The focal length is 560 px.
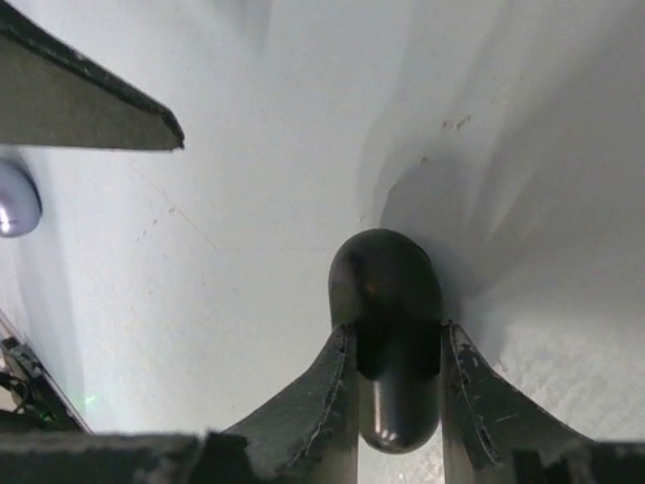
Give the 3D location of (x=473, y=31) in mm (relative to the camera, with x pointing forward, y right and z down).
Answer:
(124, 34, -47)

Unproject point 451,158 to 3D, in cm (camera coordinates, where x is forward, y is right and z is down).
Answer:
(13.9, 3.3, -2.1)

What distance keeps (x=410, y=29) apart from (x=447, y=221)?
0.160 feet

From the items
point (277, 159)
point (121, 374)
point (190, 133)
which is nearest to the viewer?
point (277, 159)

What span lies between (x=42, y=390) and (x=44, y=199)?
23.8 centimetres

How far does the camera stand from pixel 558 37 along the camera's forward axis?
0.111m

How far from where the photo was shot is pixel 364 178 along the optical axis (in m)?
0.164

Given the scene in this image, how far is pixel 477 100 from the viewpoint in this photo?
0.423ft

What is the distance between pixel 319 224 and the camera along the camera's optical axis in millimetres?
186

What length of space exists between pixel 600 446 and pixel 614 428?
4.34 inches

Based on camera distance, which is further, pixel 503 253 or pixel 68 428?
pixel 68 428

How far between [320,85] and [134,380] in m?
0.271

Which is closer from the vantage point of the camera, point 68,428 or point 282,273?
point 282,273

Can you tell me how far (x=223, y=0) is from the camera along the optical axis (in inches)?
7.26

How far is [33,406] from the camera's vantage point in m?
0.533

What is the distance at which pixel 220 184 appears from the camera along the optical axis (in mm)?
221

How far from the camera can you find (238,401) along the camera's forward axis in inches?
10.78

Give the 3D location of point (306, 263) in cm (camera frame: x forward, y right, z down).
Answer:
(19.8, -0.5, 0.8)

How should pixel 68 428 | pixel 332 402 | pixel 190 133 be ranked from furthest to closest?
pixel 68 428 > pixel 190 133 > pixel 332 402

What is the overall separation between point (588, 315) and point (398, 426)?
0.187ft

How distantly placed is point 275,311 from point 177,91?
0.295ft

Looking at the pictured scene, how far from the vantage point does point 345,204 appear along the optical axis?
174mm

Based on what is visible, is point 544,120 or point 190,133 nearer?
point 544,120
